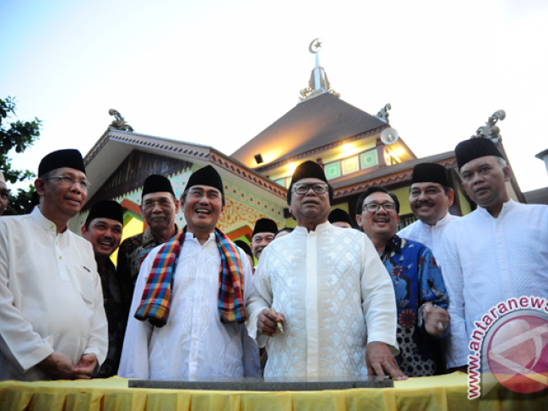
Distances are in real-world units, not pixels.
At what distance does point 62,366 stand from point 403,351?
1.88 m

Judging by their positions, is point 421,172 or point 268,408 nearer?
point 268,408

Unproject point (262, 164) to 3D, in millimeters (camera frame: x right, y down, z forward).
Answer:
(-369, -1299, 12231)

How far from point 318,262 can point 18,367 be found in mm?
1661

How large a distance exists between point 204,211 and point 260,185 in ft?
16.3

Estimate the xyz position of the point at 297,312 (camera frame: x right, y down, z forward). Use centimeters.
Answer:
(13, 59, 214)

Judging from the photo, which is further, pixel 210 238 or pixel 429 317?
pixel 210 238

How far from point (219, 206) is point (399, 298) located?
136cm

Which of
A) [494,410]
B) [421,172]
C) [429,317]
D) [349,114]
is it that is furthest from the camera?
[349,114]

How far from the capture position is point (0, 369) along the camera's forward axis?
2046mm

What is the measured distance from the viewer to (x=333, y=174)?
1076 cm

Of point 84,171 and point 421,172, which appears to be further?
point 421,172

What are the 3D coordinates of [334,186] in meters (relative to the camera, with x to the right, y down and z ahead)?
(1.24, -0.39, 7.90)

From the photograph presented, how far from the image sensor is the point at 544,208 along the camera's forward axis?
2376mm

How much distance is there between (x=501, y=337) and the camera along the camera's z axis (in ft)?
5.18

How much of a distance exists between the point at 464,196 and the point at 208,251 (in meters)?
6.90

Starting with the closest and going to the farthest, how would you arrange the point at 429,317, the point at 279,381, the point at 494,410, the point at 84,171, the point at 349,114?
the point at 494,410
the point at 279,381
the point at 429,317
the point at 84,171
the point at 349,114

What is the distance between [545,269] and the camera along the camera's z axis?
86.3 inches

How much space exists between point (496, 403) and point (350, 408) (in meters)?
0.47

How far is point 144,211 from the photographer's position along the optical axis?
367cm

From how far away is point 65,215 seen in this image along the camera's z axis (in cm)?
251

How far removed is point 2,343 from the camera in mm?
1955

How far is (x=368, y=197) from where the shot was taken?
302cm
